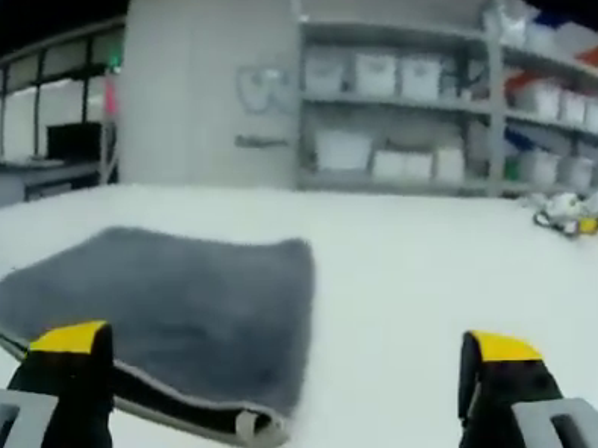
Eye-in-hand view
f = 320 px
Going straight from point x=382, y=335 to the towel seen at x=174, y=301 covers 19.7 cm.
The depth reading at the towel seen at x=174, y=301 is 29.0 cm.
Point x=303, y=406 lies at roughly 19.0 cm from the camera.
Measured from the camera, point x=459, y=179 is 223.9 cm away.
